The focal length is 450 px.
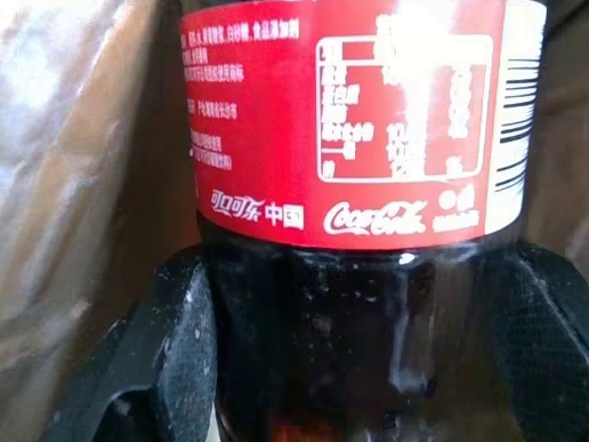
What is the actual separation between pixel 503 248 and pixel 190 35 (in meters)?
0.061

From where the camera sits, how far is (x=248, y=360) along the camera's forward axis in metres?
0.081

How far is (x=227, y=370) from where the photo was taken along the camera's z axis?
8.6cm

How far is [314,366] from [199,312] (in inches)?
0.84

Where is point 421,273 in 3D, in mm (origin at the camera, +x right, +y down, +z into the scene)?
(19, 8, 65)

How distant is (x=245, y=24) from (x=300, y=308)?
4.2 centimetres

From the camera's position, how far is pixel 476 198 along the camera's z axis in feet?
0.212

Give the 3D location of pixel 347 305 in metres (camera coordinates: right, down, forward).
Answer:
(0.008, 0.012, 0.067)

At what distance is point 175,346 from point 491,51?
0.061 meters

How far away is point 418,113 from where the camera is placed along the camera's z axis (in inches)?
2.33

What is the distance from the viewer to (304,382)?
2.97 inches

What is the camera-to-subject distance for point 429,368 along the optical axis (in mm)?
77

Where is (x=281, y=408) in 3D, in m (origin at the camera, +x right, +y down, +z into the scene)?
(-0.002, 0.033, 0.080)

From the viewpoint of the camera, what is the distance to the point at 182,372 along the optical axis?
0.069 m

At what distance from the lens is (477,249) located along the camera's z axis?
68 mm

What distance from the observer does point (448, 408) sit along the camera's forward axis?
0.083 m

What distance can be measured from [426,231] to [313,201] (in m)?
0.016

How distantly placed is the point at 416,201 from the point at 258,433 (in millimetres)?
53
